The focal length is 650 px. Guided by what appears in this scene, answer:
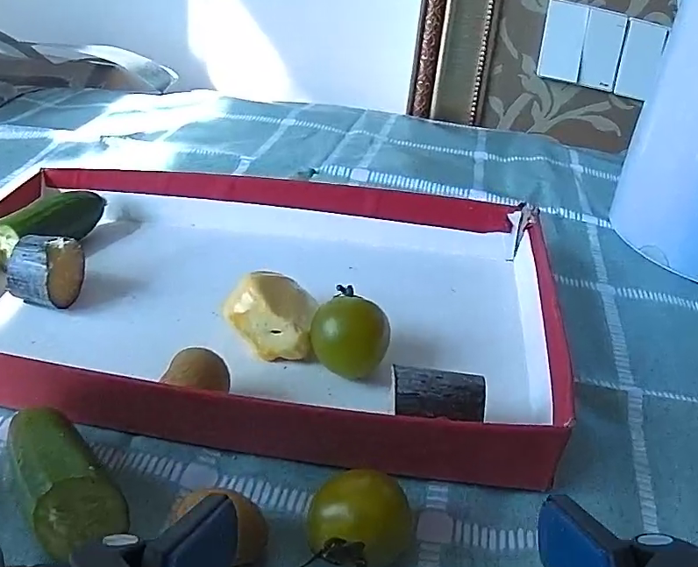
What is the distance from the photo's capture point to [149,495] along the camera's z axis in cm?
22.9

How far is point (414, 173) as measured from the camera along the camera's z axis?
0.518 m

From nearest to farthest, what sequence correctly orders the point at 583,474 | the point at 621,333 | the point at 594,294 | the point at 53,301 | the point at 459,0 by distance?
the point at 583,474, the point at 53,301, the point at 621,333, the point at 594,294, the point at 459,0

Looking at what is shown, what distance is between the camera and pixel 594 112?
68.3cm

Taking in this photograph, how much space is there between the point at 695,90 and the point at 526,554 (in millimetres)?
341

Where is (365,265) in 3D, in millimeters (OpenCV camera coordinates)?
(9, -11, 376)

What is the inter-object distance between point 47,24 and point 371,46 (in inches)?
18.65

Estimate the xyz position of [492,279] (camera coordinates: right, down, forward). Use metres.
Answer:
(0.082, -0.003, 0.373)

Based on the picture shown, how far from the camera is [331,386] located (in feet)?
0.938

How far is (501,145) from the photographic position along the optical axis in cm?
60.8

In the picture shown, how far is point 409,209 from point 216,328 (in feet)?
0.465

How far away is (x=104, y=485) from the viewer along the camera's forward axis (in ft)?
0.646

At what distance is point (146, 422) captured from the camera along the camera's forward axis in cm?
24.5

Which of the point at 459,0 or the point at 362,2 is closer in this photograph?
the point at 459,0

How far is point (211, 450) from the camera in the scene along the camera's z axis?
0.251 metres

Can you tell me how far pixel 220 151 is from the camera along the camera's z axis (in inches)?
20.90

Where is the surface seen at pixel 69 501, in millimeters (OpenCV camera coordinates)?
(-91, 68, 190)

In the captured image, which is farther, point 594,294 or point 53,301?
point 594,294

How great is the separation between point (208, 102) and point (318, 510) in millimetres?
529

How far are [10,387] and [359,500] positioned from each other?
0.155 m

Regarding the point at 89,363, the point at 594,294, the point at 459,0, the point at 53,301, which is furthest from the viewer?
the point at 459,0

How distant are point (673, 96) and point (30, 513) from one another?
453 millimetres

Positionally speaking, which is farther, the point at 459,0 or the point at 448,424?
the point at 459,0
